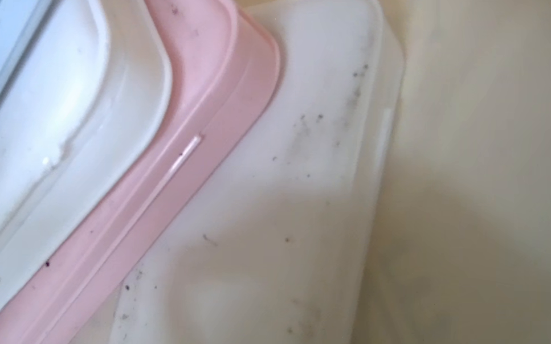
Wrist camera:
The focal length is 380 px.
The z-distance from the camera to the surface at 104,86 is 10 centimetres.
The camera is separated from the surface at 210,211 by 14 centimetres.
Seen from the camera, the surface at 296,93 lies further off than the surface at 0,157 by about 3 centimetres.
Along the camera's viewing axis, the surface at 313,144 is 13 centimetres out.
In camera coordinates, the surface at 288,78 has a depth of 14 centimetres.
From the surface at 104,86 to the surface at 296,93 it is 6 centimetres.
